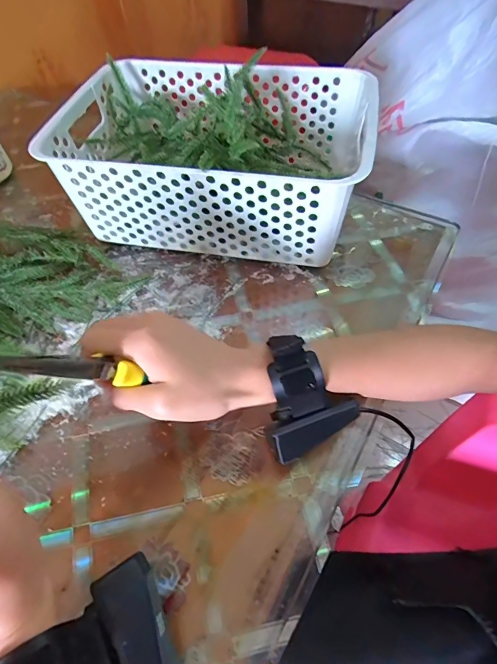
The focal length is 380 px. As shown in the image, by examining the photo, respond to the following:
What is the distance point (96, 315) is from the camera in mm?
386

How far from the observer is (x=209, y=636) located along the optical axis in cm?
24.4

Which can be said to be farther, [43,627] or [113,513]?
[113,513]

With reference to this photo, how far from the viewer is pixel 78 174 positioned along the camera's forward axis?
354 mm

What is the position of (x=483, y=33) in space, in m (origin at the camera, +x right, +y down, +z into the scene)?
(0.316, -0.401, 0.515)

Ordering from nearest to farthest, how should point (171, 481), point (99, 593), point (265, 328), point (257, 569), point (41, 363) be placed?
point (41, 363)
point (99, 593)
point (257, 569)
point (171, 481)
point (265, 328)

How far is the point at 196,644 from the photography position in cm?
24.1

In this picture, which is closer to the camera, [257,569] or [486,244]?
[257,569]

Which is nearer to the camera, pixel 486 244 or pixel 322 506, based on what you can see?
pixel 322 506

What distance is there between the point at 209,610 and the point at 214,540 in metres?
0.040

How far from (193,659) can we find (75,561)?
102mm

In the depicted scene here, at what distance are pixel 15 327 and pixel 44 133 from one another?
186 millimetres

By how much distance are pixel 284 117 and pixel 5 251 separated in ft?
1.136

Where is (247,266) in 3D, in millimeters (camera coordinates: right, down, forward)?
(0, -71, 415)

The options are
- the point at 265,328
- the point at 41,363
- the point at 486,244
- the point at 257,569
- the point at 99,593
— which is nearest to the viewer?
the point at 41,363

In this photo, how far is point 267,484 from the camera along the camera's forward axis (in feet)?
0.959

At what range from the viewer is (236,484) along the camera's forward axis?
293 mm

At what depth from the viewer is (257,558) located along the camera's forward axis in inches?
10.42

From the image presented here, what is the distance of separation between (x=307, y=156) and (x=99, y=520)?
404 millimetres

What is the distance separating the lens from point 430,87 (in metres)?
0.582

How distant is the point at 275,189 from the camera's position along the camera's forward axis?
0.323 m

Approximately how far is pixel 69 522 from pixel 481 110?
0.792 m

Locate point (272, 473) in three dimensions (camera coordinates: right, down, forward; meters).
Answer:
(0.019, 0.110, 0.297)
